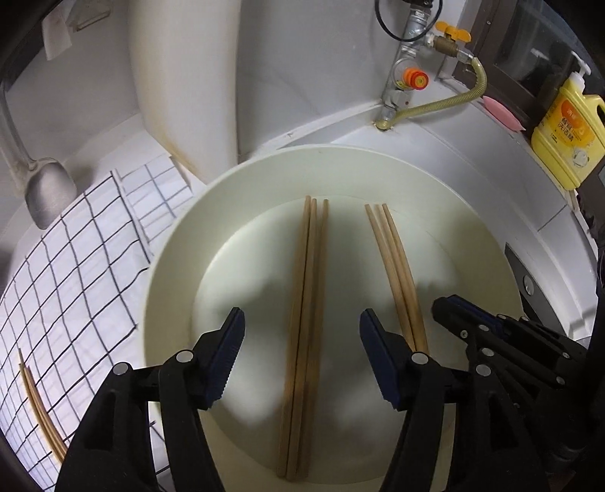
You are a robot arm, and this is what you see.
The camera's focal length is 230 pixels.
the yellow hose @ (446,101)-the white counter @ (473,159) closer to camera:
The yellow hose.
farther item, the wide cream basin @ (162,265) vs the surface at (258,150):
The surface at (258,150).
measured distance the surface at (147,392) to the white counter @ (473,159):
19 in.
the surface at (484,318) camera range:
4 in.
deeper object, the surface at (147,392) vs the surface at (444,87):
The surface at (444,87).
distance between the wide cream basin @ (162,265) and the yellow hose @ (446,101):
16 in.
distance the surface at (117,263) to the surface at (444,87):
21 in.
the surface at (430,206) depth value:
8 in.
